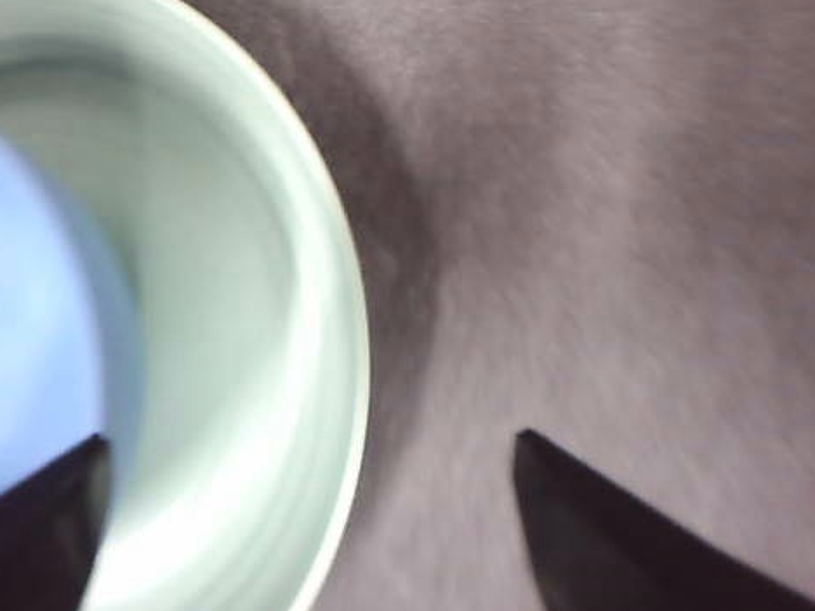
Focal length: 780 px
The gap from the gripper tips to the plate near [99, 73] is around 5.7 in.
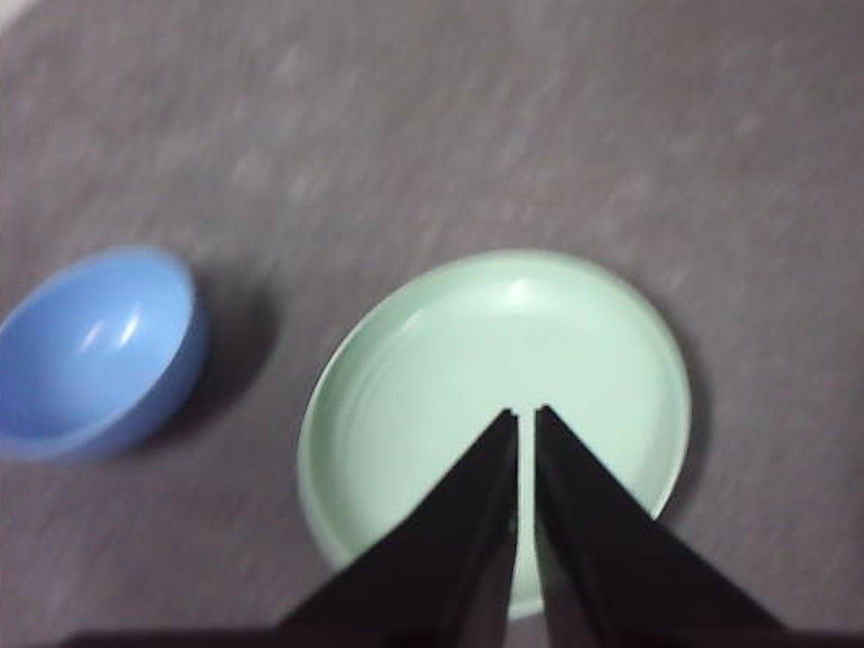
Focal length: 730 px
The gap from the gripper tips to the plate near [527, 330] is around 12.0 in.
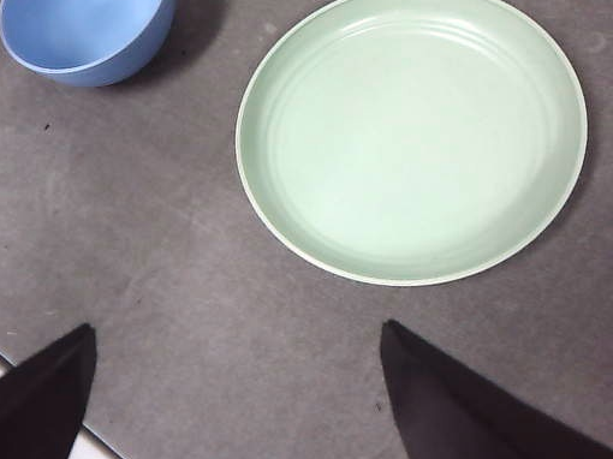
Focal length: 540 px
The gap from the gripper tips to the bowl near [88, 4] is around 15.4 in.
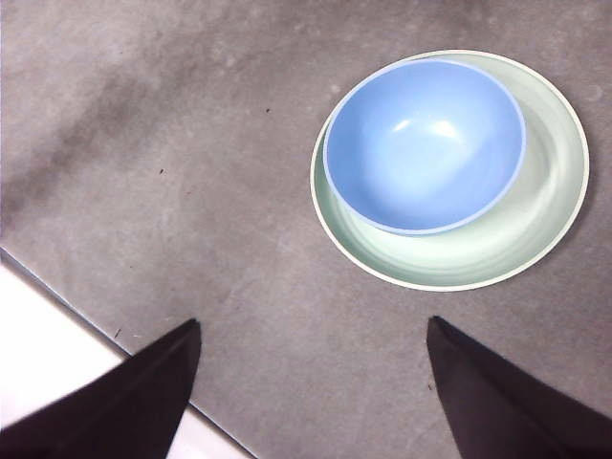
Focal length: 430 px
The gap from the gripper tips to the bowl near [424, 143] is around 11.1 in.
